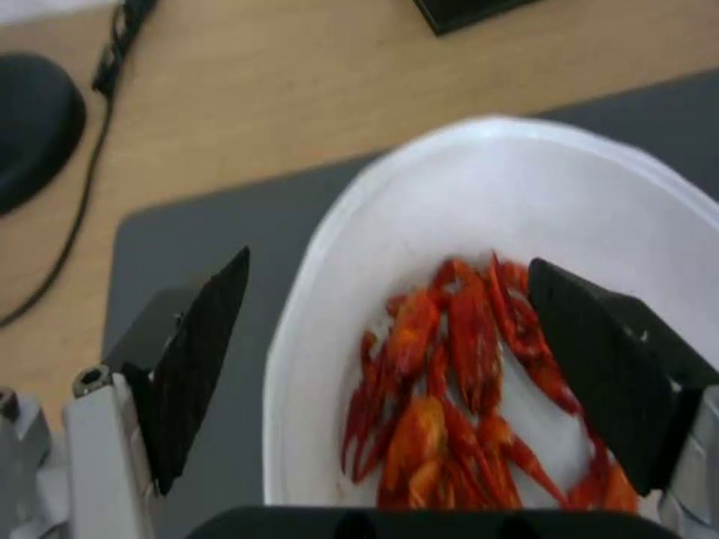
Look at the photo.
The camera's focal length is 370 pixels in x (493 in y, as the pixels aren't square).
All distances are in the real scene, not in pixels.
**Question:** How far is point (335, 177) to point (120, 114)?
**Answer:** 23.2 centimetres

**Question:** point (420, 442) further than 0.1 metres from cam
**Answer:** yes

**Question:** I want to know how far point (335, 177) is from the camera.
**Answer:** 31.8 centimetres

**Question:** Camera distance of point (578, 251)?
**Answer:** 21.5 centimetres

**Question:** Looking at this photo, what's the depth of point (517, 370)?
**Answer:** 23.7 centimetres

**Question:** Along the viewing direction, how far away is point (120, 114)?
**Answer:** 36.3 centimetres

